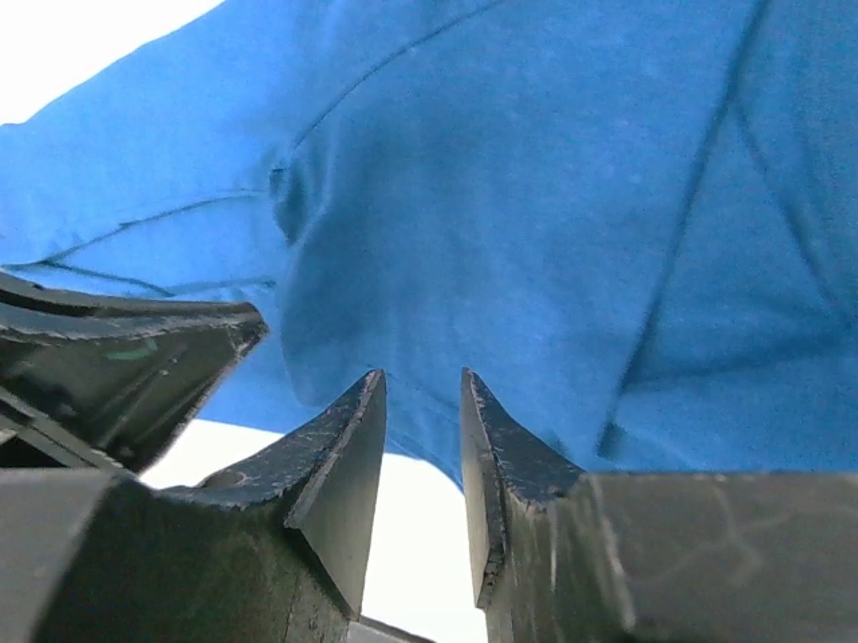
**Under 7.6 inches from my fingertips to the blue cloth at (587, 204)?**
Yes

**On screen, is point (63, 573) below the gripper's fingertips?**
Yes

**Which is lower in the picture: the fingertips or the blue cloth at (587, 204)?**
The fingertips

